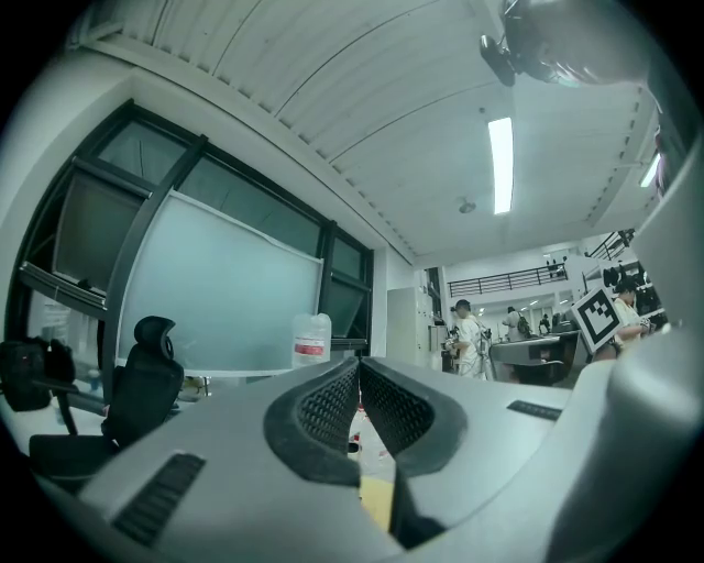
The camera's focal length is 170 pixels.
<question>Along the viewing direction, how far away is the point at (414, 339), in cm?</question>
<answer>190.7cm</answer>
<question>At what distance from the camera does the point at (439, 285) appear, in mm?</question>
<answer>7353mm</answer>
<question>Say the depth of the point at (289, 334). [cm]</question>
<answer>148.9cm</answer>
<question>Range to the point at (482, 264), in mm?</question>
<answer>7453mm</answer>
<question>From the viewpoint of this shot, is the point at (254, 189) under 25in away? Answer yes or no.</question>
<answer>No</answer>
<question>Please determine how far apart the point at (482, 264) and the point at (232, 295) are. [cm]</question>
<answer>998.7cm</answer>
